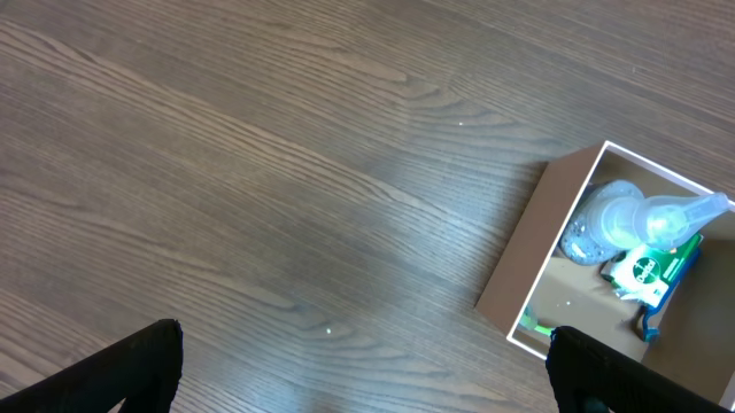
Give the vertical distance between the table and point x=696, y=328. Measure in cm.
4 centimetres
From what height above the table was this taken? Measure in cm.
41 centimetres
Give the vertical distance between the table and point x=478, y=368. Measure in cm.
0 centimetres
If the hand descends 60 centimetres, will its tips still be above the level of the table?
no
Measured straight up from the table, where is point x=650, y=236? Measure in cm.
16 centimetres
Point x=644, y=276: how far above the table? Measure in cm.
3 centimetres
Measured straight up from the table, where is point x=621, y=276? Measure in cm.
3 centimetres
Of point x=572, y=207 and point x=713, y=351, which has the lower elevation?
point x=713, y=351
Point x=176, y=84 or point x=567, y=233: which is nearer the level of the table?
point x=176, y=84
